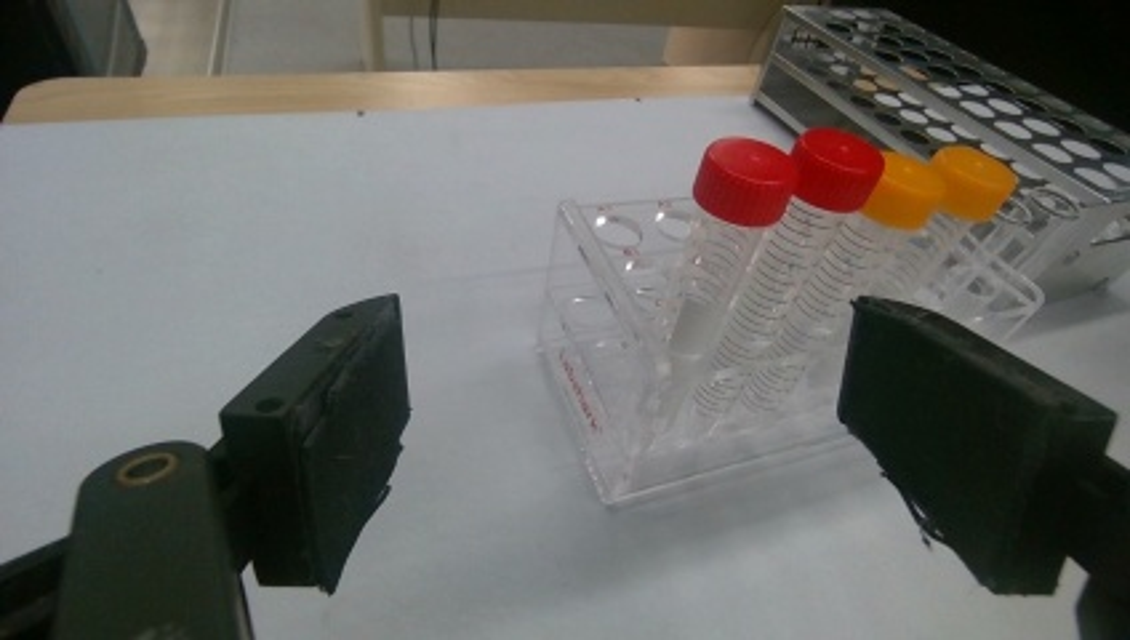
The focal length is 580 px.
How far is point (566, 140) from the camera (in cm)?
37.6
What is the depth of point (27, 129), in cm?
30.3
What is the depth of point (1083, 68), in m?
0.96
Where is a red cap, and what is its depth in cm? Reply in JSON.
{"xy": [747, 172], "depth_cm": 12.1}
